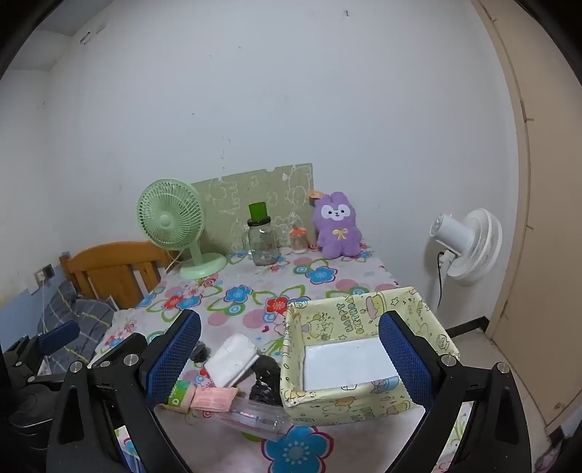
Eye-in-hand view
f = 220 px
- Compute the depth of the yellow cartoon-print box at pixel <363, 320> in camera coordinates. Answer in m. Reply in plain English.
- From where the picture was taken, the yellow cartoon-print box at pixel <363, 320> is about 0.319 m away.
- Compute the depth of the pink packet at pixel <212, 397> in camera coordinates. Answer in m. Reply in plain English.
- From where the picture was taken, the pink packet at pixel <212, 397> is about 0.247 m away.
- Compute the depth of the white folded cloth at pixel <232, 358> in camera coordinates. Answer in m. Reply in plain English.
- From where the picture was taken, the white folded cloth at pixel <232, 358> is about 0.308 m away.
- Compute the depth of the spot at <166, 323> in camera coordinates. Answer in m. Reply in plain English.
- From where the picture was taken, the spot at <166, 323> is about 0.460 m away.
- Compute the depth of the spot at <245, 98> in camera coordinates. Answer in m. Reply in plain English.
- From where the picture was taken, the spot at <245, 98> is about 0.627 m away.
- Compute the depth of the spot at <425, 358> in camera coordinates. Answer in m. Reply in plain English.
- From where the picture was taken, the spot at <425, 358> is about 0.066 m away.
